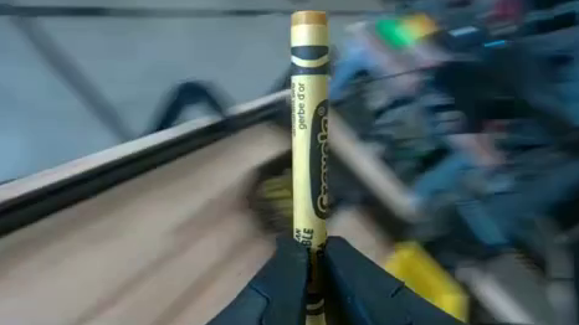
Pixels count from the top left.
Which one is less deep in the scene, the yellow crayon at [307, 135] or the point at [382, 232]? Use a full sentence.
The nearer to the camera, of the yellow crayon at [307, 135] and the point at [382, 232], is the yellow crayon at [307, 135].

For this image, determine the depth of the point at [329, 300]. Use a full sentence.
From the viewpoint of this photo, the point at [329, 300] is 8.6 cm away.

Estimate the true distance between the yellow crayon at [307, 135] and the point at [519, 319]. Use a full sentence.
The real-world distance between the yellow crayon at [307, 135] and the point at [519, 319] is approximately 83.4 cm.

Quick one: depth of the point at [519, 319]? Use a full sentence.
The camera sees the point at [519, 319] at a depth of 74.4 cm.

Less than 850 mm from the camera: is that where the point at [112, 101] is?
nope

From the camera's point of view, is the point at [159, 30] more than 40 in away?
yep

